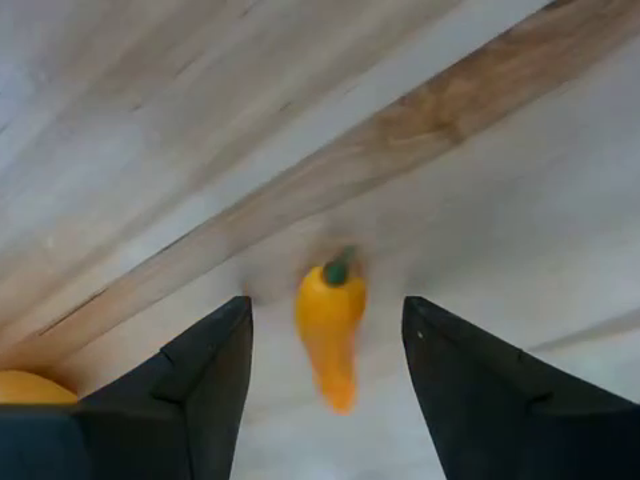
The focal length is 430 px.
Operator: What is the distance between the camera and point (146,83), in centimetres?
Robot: 7.3
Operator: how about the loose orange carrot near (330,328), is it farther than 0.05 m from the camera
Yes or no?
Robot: Yes.
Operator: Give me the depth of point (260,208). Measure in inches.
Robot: 3.8
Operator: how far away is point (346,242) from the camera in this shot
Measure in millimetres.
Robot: 107
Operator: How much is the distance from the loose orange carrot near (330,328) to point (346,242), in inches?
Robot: 0.9
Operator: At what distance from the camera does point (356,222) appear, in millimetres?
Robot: 102
